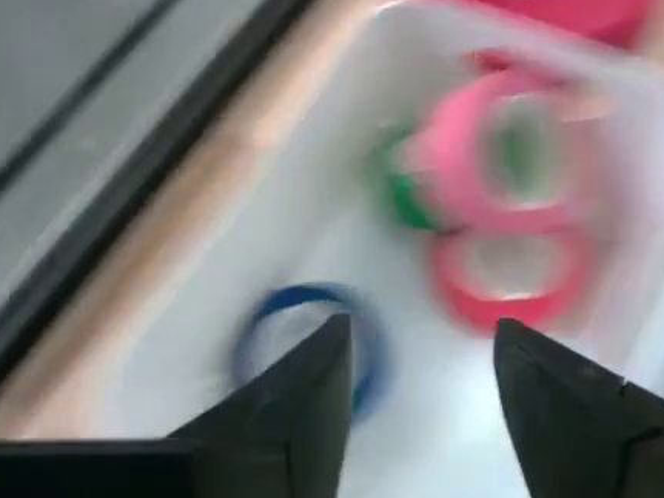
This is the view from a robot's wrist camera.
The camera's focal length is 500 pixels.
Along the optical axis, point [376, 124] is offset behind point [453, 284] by 5.4 cm.
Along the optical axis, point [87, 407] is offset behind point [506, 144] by 6.3 cm.
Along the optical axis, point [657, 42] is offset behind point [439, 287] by 4.8 cm.
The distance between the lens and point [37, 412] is 28.2 cm.
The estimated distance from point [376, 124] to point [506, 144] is 9.8 cm.
